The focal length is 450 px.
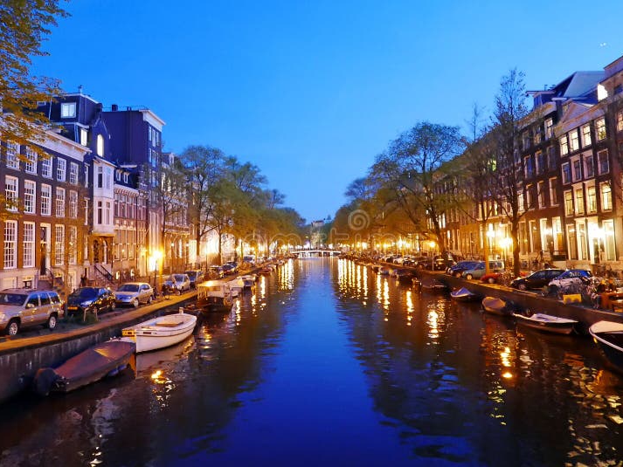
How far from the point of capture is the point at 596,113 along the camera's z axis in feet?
146

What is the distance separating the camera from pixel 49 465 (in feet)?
35.5

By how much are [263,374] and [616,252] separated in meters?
38.5

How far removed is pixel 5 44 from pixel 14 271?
87.8 ft

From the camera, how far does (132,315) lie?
91.8 ft

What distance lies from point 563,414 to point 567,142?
44764 millimetres

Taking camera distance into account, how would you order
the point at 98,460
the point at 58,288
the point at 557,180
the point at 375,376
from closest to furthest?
the point at 98,460 → the point at 375,376 → the point at 58,288 → the point at 557,180

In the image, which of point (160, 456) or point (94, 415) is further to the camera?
point (94, 415)

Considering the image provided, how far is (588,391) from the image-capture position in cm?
1596

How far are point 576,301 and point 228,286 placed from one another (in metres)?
30.2

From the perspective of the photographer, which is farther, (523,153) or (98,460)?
(523,153)

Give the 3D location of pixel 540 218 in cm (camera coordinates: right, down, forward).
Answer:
(2840, -185, 5580)

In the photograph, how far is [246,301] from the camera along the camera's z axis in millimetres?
44054

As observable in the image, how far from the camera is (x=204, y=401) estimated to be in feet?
50.5

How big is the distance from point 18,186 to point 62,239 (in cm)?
650

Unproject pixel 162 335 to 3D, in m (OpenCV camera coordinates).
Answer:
(-7.78, 5.32, 23.06)

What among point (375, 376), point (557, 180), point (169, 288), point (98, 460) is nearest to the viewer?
point (98, 460)

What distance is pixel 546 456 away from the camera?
36.2 feet

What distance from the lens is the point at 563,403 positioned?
1474cm

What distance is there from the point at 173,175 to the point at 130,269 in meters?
13.0

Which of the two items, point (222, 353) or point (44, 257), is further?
point (44, 257)

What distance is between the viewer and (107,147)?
53.2 meters

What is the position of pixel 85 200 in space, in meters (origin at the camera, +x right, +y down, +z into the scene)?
(-19.97, -2.93, 38.95)
